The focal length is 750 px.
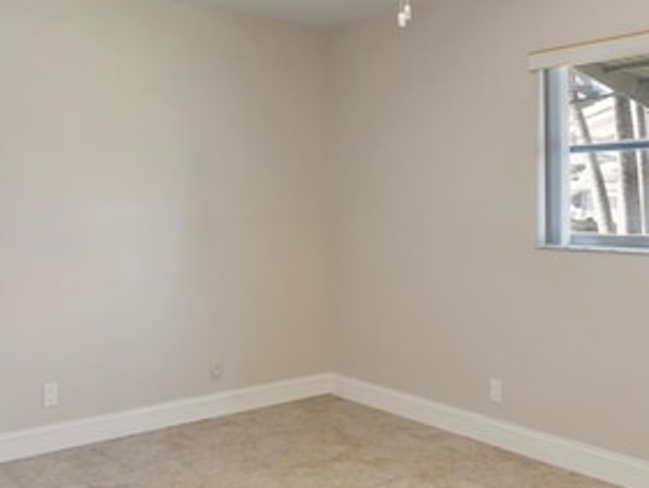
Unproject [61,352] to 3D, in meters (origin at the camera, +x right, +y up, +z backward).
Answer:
(-1.42, -0.58, -4.15)

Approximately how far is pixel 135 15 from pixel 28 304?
67.5 inches

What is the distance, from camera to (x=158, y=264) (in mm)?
4495

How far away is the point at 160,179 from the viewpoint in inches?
176

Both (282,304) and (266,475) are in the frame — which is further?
(282,304)

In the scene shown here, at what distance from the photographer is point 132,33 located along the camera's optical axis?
4315 mm

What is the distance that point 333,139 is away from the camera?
203 inches

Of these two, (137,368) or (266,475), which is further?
(137,368)

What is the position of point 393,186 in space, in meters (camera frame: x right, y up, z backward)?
(0.44, 0.37, -4.69)

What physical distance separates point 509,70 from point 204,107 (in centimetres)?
186

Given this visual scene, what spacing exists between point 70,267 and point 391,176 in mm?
1960

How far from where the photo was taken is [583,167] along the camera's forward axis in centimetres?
375

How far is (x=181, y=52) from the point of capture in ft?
14.8

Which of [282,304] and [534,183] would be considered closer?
[534,183]

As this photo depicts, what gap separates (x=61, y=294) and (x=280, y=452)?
145 cm

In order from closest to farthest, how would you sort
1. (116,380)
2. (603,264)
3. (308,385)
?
1. (603,264)
2. (116,380)
3. (308,385)

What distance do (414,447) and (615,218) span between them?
160 cm

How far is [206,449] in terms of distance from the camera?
408 cm

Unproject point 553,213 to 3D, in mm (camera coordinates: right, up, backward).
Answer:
(1186, 157, -3839)

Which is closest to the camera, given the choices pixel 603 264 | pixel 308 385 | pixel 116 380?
pixel 603 264

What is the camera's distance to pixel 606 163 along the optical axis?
144 inches

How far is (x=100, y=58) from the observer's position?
166 inches

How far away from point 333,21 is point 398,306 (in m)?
1.91
